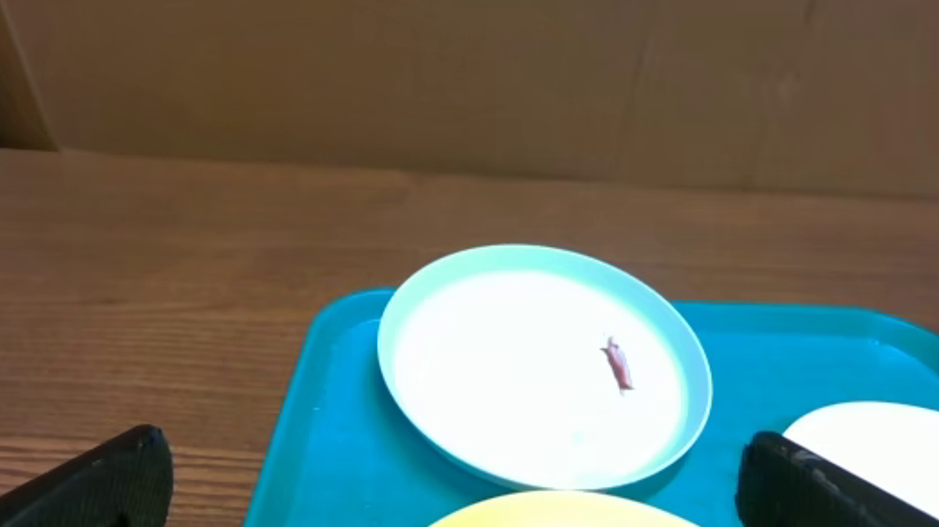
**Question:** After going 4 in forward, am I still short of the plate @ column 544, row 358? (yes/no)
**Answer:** yes

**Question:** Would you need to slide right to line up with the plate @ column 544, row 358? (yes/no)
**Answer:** yes

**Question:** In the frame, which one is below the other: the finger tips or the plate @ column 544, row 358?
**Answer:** the finger tips

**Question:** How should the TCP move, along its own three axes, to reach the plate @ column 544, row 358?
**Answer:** right by 2.1 in, down by 5.6 in, forward by 8.6 in

